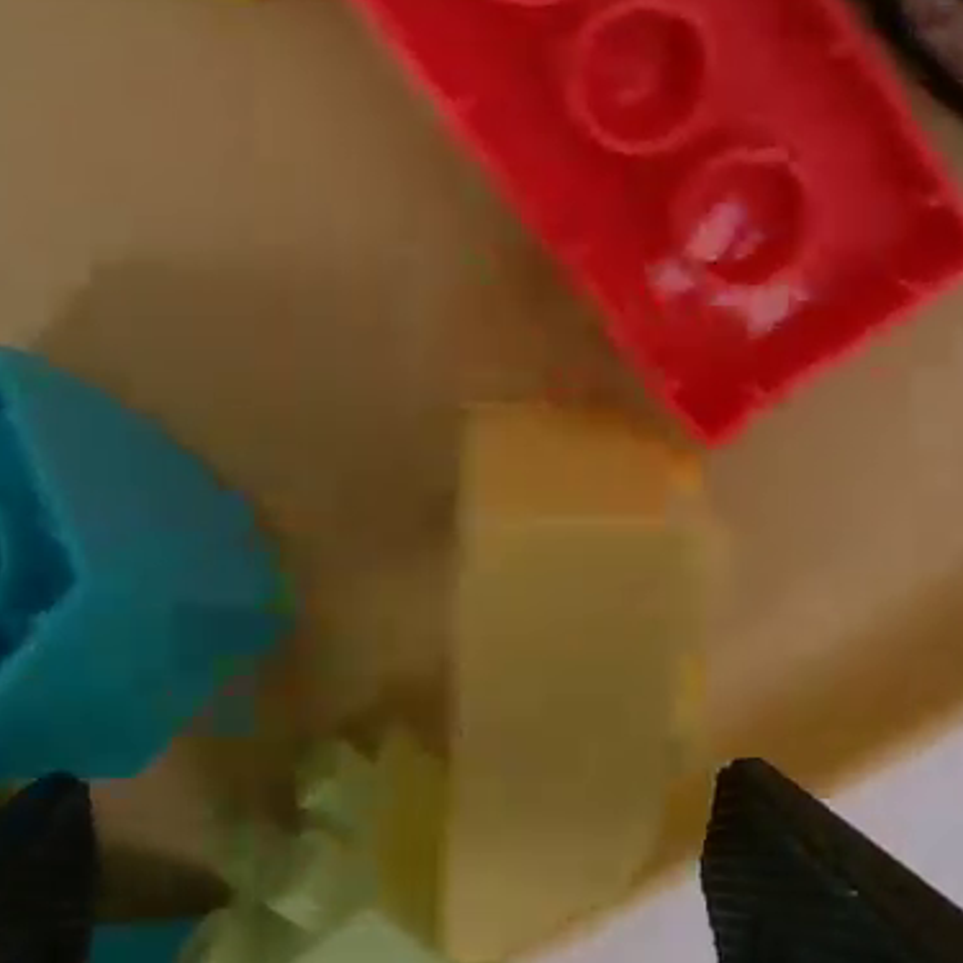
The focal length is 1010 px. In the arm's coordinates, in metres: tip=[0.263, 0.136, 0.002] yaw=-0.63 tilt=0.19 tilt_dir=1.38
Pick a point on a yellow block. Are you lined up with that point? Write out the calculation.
Yellow block: pixel (571, 666)
Spot straight below the gripper: (422, 672)
Error right in the picture ≈ 0.015 m
Error up in the picture ≈ 0.017 m
Picture right, in the arm's axes = (cos(yaw), sin(yaw)) = (cos(-0.63), sin(-0.63)) = (0.808, -0.589)
Picture up, in the arm's axes = (-sin(yaw), cos(yaw)) = (0.589, 0.808)
Move = error right · picture right + error up · picture up = 0.015 · (0.808, -0.589) + 0.017 · (0.589, 0.808) = (0.022, 0.005) m
New position = tip + move = (0.263, 0.136) + (0.022, 0.005) = (0.285, 0.141) m
Distance to move = √(0.022² + 0.005²) = 0.023 m
Lined up (within 0.02 m)? 0.023 ≥ 0.02, so no
